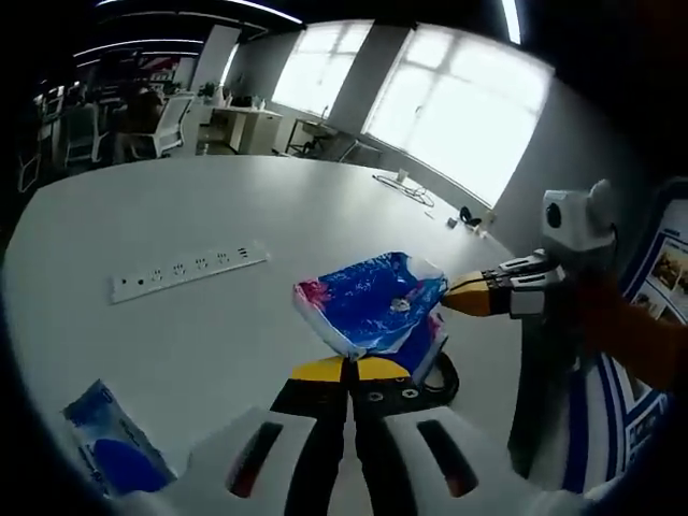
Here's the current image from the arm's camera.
Where along the depth axis is the spot at (281,221), counting from the camera?
It's roughly 20.1 inches from the lens.
From this vantage point, how far off is the spot at (204,143)?
I'd say 120.2 inches.
Which one's nearer, the spot at (229,252) or the spot at (206,182)?
The spot at (229,252) is in front.
How far away from the viewer does the spot at (350,158) sit?
Roughly 83.8 inches from the viewpoint.
What's the z-distance of the spot at (192,417) from the camera?
Roughly 5.8 inches from the viewpoint.
distance the spot at (350,158) and the spot at (206,182)
72.0 inches or so.
Report the depth value at the spot at (211,98).
78.4 inches.
